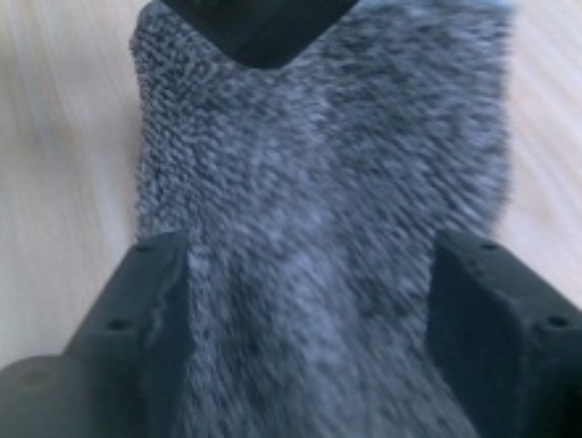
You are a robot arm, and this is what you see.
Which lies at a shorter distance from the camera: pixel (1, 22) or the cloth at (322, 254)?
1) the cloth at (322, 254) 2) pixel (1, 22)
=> 1) the cloth at (322, 254)
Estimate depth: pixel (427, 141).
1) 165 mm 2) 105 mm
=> 1) 165 mm
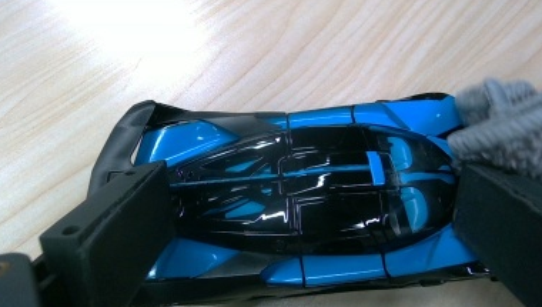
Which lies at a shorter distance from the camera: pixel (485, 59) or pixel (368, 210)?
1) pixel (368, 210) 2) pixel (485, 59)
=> 1) pixel (368, 210)
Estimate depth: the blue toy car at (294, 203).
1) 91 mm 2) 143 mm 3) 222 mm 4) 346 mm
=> 1) 91 mm
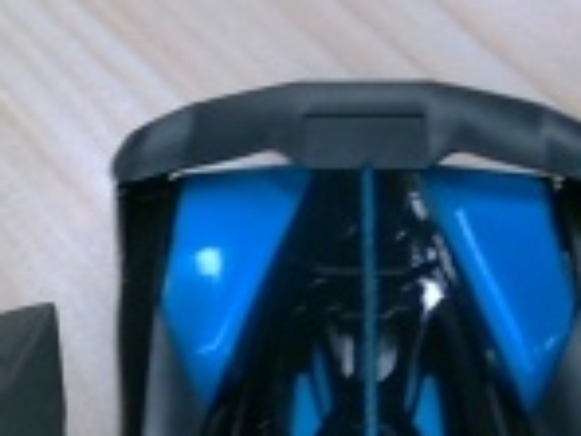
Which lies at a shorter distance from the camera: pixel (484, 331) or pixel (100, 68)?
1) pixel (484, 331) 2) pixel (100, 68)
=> 1) pixel (484, 331)
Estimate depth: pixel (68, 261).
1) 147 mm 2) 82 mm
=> 1) 147 mm
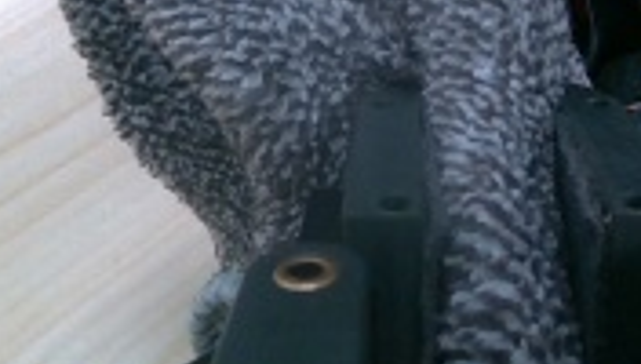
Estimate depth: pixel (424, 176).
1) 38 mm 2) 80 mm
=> 2) 80 mm
